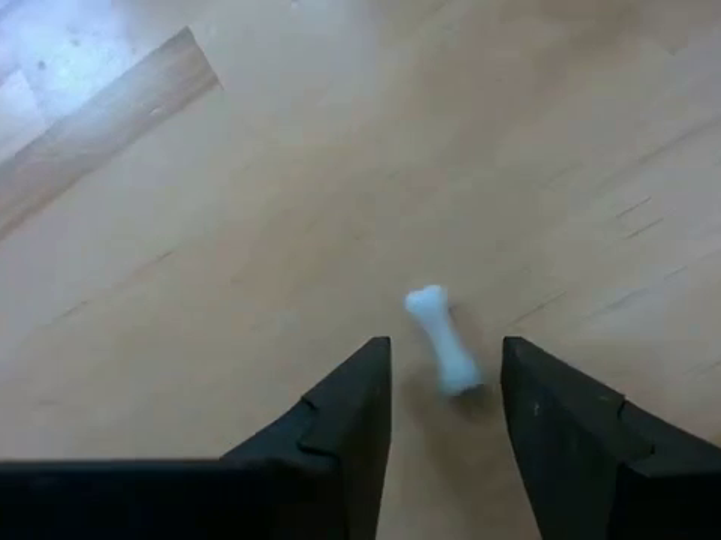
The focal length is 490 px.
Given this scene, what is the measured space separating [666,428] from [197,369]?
0.11 meters

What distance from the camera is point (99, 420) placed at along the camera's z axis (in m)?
0.14

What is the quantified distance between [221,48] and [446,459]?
0.405 feet

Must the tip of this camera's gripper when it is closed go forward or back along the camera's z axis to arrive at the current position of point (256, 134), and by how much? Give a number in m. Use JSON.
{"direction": "forward", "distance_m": 0.024}

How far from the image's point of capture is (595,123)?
107mm

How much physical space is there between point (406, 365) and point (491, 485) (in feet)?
0.11

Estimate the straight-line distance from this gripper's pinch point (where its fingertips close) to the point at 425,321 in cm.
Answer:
1.0

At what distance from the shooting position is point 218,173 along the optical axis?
134 mm

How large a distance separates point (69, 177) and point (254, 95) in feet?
0.20

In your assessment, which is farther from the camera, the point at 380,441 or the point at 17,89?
the point at 17,89

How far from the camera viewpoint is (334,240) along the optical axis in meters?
0.12

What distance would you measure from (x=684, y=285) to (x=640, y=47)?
0.06 m

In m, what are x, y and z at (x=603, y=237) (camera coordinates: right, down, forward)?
(0.054, -0.007, 0.104)

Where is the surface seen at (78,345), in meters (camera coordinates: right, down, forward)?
(-0.077, 0.021, 0.140)

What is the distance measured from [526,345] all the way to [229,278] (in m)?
0.08

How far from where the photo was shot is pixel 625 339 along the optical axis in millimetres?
100

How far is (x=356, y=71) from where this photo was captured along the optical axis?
12.6 cm

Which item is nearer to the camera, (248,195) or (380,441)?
(380,441)

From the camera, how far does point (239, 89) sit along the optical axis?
13.6cm

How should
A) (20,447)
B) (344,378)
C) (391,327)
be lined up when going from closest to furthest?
1. (344,378)
2. (391,327)
3. (20,447)

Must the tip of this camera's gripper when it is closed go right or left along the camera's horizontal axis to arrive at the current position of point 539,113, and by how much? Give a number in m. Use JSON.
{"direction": "right", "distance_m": 0.022}

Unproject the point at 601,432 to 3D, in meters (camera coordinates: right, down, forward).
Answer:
(0.032, 0.022, 0.062)

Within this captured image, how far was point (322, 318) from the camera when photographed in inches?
4.74

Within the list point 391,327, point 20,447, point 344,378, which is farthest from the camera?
point 20,447

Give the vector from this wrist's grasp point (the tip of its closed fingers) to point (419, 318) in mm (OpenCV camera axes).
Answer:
(-6, -9, 5)

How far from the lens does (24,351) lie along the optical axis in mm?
145

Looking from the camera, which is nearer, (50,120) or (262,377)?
(262,377)
